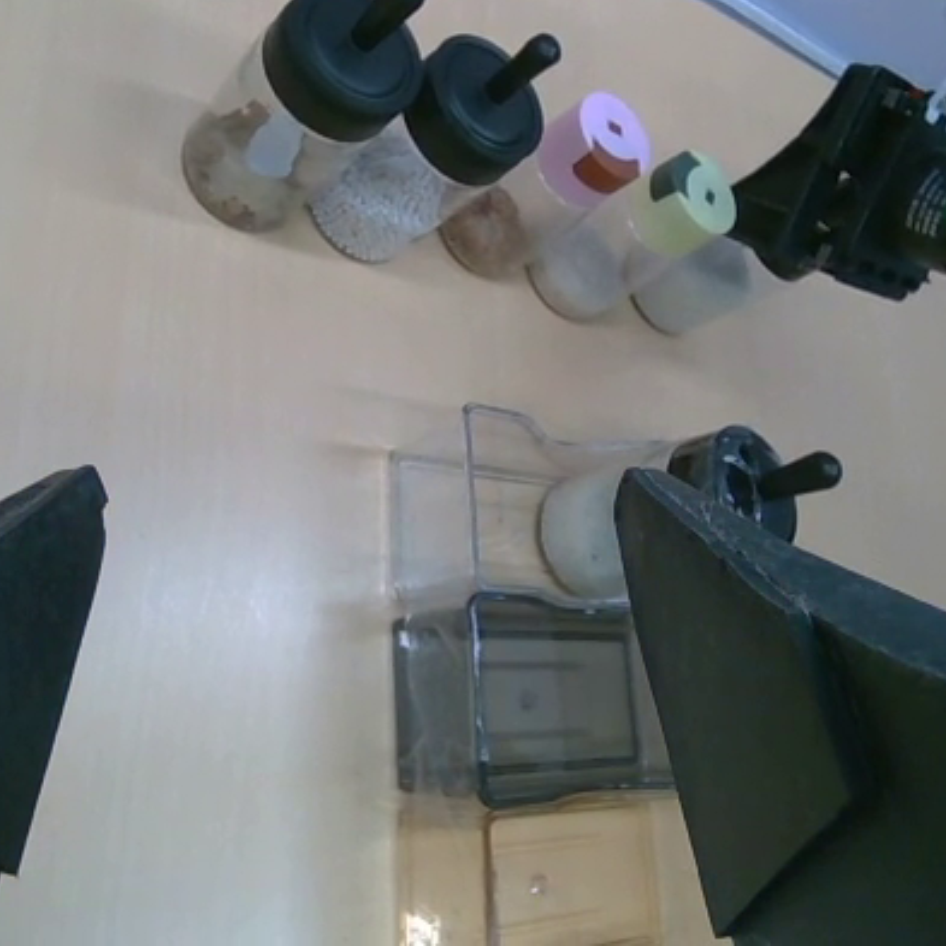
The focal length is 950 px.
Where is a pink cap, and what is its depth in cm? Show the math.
Position in the image: (595, 150)
Endpoints: (547, 183), (636, 118)
Apparent size = √((636 − 547)² + (183 − 118)²) = 110 px
Real size ≈ 5.5 cm
Distance = focal length × real size ÷ apparent size = 950 × 5.5 ÷ 110 = 47.5 cm
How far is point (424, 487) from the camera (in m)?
0.451
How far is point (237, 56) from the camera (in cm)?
47.7
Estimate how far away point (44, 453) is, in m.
0.368
